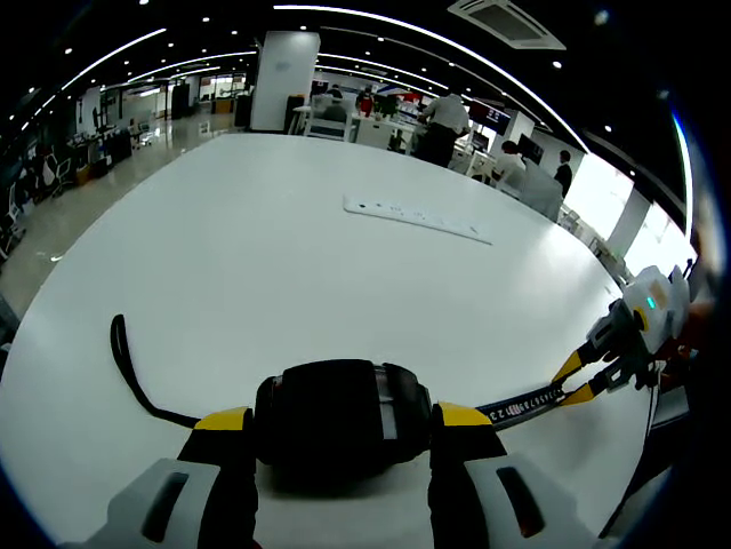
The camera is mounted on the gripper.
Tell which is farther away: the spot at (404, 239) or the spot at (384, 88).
The spot at (384, 88).

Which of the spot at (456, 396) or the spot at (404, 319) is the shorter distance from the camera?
The spot at (456, 396).

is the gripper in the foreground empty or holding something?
holding something

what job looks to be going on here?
pulling out a tape measure with two grippers

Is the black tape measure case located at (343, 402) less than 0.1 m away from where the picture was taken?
Yes.

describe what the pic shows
A yellow-tipped gripper holds a black object with a wrist strap over a white table while a second gripper on the right grips a numbered strip coming out of it, with people in an office behind.

